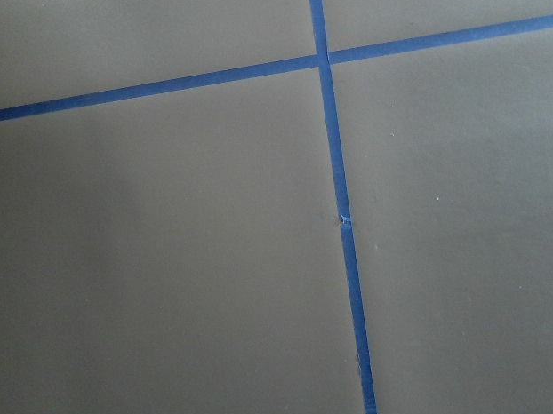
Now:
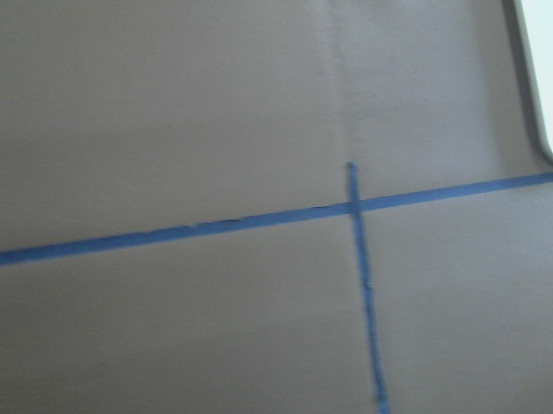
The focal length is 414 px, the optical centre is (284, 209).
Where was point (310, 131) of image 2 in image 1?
out of view
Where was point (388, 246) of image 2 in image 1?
out of view
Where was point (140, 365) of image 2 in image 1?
out of view
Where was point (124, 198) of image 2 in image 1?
out of view
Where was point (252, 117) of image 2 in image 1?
out of view
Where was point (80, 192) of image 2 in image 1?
out of view
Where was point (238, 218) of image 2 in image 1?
out of view
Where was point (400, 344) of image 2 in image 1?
out of view
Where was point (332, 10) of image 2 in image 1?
out of view
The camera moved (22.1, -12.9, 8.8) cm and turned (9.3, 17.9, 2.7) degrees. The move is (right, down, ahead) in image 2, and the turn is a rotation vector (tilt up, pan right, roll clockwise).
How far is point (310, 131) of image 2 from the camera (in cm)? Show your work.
Same point in image 1: out of view, so can't triangulate
Depth by eye: about 34.6 cm
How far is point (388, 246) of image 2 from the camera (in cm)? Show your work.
Same point in image 1: out of view, so can't triangulate
Depth by eye: about 35.5 cm
